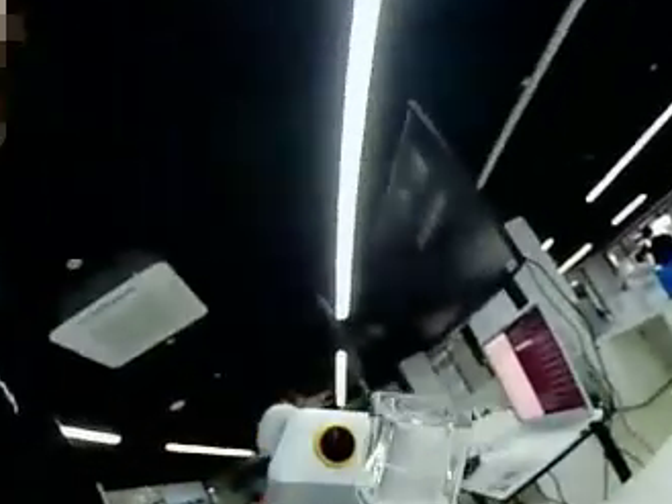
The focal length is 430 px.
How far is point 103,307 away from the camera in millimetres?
2469

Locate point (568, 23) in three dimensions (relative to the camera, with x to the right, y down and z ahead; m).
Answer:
(1.543, -1.761, 2.475)

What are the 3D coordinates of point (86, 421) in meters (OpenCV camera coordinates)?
(-2.991, 1.756, 4.144)

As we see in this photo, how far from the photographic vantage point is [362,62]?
2.02m

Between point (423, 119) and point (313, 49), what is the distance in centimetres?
173.7

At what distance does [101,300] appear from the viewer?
8.040ft

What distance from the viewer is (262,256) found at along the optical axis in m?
3.61

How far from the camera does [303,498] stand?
219 mm

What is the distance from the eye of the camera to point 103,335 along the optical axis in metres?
2.69

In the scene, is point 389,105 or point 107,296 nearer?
point 107,296

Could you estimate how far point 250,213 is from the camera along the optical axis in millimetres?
3138

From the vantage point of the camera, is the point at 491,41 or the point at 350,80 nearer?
the point at 350,80

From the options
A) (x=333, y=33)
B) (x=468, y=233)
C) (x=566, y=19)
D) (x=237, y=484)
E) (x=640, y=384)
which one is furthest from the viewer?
(x=237, y=484)

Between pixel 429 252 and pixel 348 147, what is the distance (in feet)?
5.88

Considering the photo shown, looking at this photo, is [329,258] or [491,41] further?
[329,258]

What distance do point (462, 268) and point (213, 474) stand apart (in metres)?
6.04

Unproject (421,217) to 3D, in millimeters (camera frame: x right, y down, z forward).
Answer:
(180, -76, 907)

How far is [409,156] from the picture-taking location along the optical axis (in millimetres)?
851

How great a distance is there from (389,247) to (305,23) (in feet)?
4.99

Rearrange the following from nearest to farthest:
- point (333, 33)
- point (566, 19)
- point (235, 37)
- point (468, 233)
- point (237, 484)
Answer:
point (468, 233)
point (235, 37)
point (333, 33)
point (566, 19)
point (237, 484)

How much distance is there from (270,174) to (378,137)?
0.83 meters

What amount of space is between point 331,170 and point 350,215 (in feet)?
1.23

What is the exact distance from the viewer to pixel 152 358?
3983mm
